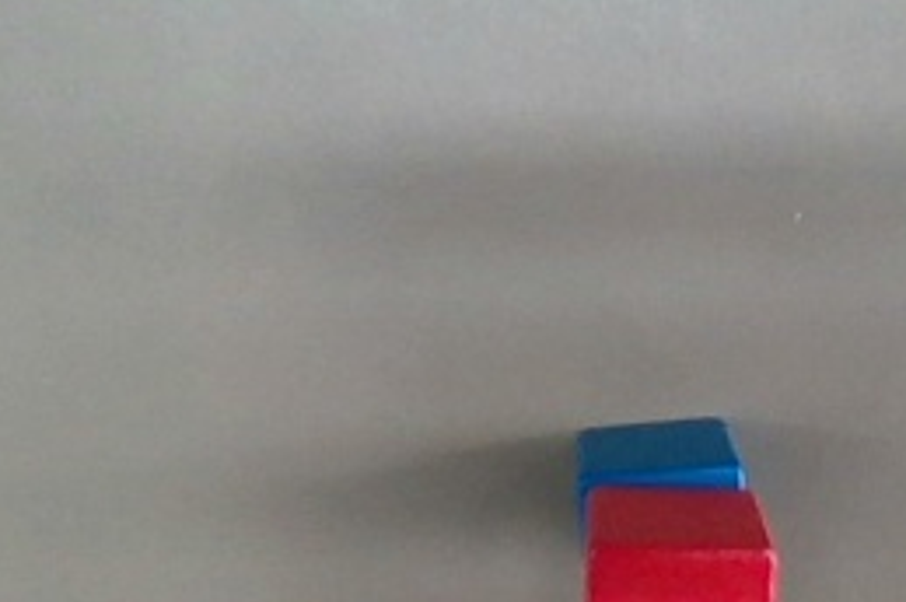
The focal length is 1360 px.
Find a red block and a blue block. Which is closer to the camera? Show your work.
Red block: pixel (680, 565), depth ≈ 35.5 cm
Blue block: pixel (634, 453), depth ≈ 41.8 cm
Comparison: 35.5 < 41.8
Answer: red block
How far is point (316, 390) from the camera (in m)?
0.443
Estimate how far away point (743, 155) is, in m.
0.421
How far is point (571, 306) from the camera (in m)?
0.435
